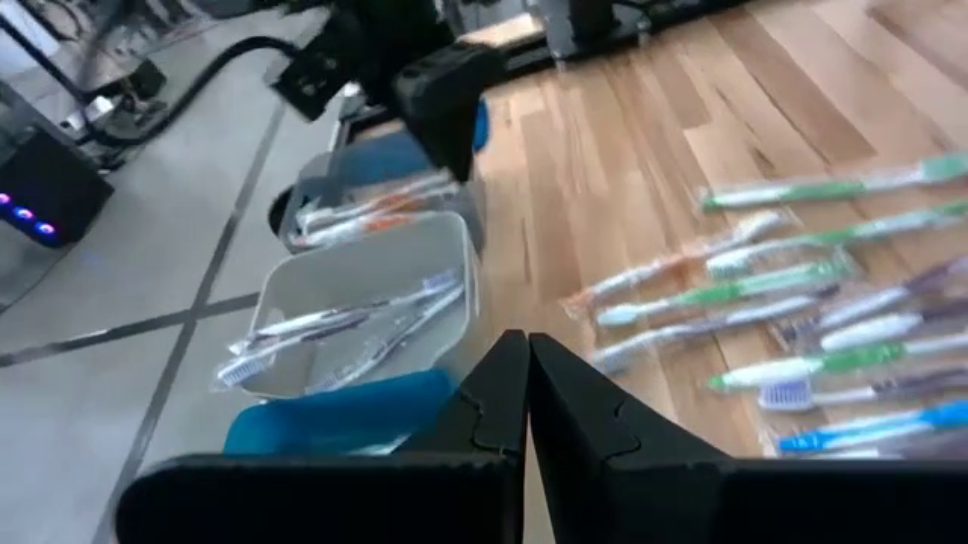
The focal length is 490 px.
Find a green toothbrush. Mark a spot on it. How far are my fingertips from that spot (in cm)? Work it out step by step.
Where the fingertips would meet: at (532, 362), depth ≈ 11.0 cm
Green toothbrush: at (822, 272), depth ≈ 35.6 cm
Forward = object depth − fingertip depth = 35.6 − 11.0 = 24.6 cm
Right of the fingertips ≈ 23.6 cm
Down from the fingertips ≈ -2.2 cm
Distance = √(forward² + right² + down²) = √(24.6² + 23.6² + (-2.2)²) = 34.2 cm
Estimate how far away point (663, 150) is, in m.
0.495
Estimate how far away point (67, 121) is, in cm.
352.0
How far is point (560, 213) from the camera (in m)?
0.490
